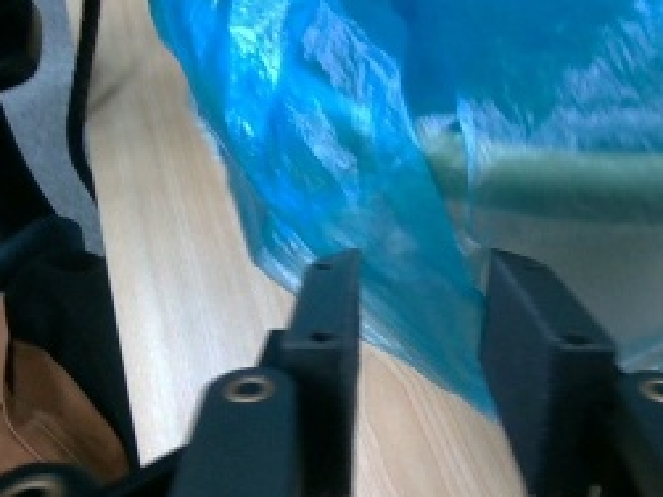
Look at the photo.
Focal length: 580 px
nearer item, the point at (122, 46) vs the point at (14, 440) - The point at (14, 440).
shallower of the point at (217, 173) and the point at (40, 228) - The point at (217, 173).
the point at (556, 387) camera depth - 7.2 cm.
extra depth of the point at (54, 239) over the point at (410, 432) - 24.0 cm.
